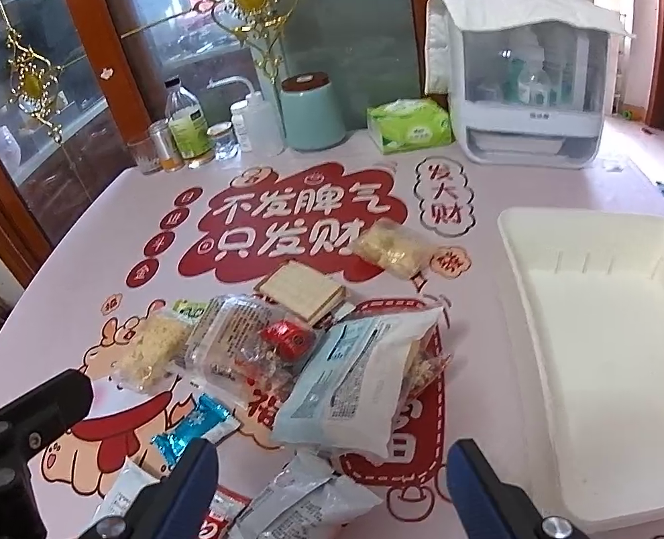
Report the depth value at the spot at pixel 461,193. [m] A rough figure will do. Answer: 0.56
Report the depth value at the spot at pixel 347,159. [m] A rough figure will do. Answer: 0.68
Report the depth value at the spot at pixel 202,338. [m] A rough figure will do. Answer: 0.38
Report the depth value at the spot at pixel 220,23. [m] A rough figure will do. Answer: 0.67
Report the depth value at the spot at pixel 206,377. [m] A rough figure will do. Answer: 0.37
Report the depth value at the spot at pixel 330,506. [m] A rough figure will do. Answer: 0.24
